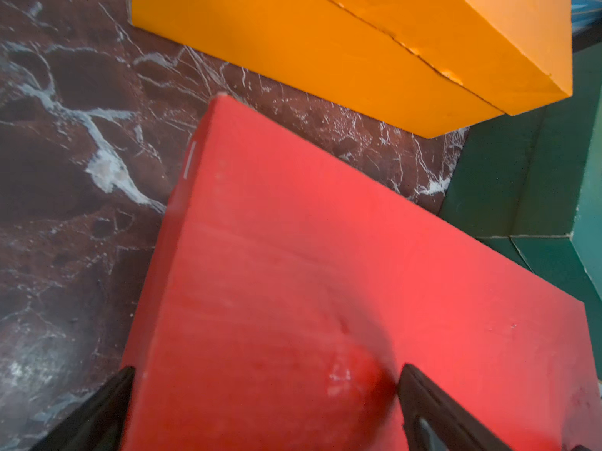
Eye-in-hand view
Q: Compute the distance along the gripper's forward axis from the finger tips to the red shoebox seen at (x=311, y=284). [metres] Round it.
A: ~0.01 metres
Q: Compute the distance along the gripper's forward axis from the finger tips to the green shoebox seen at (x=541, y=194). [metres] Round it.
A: ~0.17 metres
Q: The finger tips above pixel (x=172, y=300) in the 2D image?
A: no
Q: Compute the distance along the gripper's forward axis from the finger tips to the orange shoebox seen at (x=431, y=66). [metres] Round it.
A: ~0.16 metres
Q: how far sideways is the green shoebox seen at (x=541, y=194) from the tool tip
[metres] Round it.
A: 0.26 metres right
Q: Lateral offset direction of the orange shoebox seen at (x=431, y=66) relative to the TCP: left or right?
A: right
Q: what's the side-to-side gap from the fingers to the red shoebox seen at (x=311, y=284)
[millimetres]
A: 15 millimetres right
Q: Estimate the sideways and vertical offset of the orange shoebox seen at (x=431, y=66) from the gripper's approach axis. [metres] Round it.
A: 0.12 metres right, 0.10 metres up
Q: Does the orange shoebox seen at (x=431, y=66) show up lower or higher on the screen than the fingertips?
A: higher
